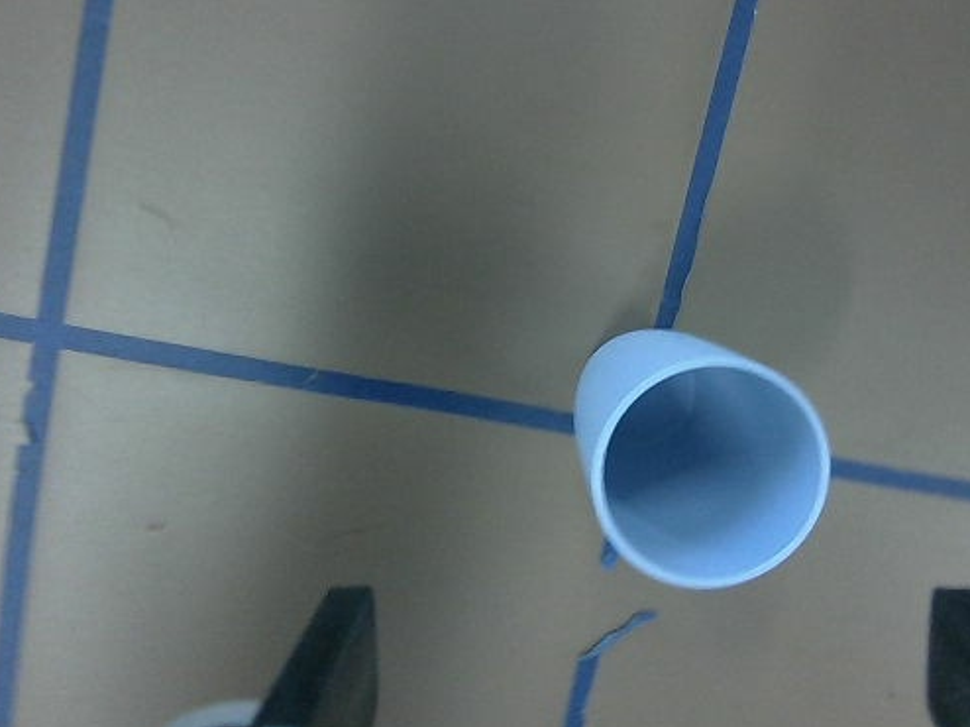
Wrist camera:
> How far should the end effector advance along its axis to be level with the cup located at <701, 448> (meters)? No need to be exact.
0.22 meters
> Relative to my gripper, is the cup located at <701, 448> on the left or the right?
right
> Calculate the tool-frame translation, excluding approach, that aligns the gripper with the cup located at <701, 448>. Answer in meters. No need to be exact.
0.04 meters to the right; 0.04 meters down
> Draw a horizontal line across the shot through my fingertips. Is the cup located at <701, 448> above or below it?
above
